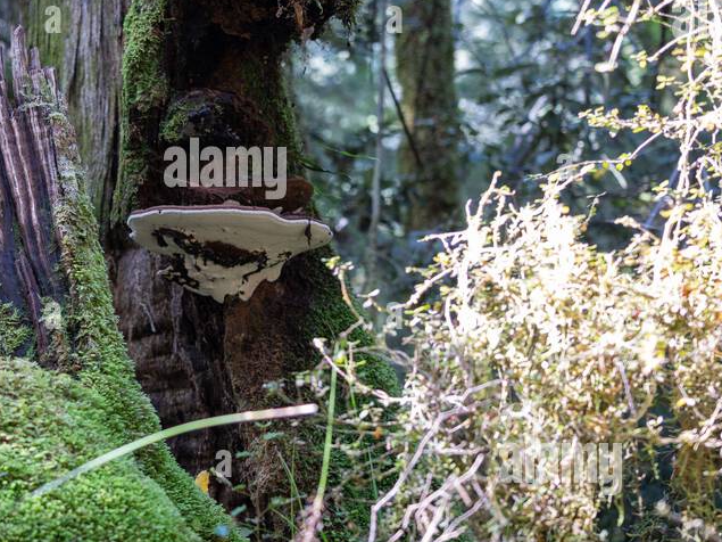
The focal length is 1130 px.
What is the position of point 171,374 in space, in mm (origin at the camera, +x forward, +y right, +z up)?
(4739, -800, -435)

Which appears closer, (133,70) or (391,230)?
(133,70)

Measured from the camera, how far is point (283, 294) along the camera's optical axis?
4.67 m

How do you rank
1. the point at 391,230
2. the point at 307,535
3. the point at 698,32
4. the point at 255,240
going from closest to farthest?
1. the point at 307,535
2. the point at 698,32
3. the point at 255,240
4. the point at 391,230

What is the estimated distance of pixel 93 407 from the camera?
357 cm

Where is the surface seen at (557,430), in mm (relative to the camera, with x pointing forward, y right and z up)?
(3109, 515, -421)

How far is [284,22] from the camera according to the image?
4.34 m

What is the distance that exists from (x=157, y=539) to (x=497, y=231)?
4.20 feet

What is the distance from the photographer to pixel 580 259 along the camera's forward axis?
10.5ft

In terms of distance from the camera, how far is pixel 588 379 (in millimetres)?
3159

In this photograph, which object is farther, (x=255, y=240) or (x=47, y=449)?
(x=255, y=240)

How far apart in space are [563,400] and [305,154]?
2.12m

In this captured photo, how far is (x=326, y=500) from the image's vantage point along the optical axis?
4017 mm

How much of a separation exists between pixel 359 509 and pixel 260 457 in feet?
1.36

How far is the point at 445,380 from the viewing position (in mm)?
3189

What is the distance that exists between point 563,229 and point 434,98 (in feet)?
19.3

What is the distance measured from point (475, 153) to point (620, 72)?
1.29 m

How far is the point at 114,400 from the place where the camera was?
12.1 feet

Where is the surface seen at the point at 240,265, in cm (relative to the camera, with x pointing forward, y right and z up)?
(433, -46, 2)

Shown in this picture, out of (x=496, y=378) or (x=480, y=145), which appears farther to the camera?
(x=480, y=145)

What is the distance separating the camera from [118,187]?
467 centimetres

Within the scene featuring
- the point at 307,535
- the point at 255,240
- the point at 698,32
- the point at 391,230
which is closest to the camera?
the point at 307,535

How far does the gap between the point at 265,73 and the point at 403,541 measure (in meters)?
1.97
